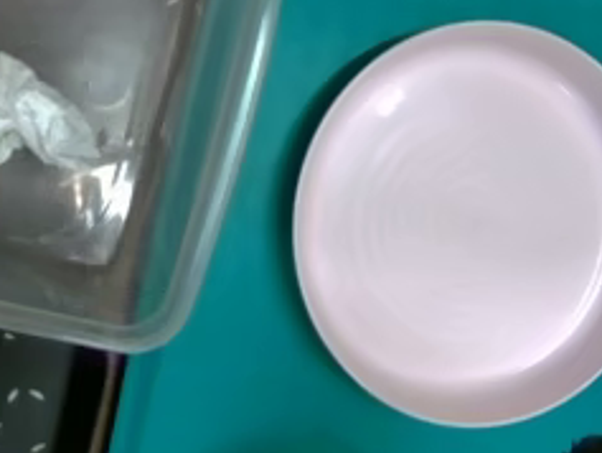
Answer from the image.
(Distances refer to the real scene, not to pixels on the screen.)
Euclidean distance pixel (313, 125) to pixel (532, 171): 11.1 centimeters.
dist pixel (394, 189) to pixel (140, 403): 15.4 centimeters.
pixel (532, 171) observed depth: 42.1 centimeters.
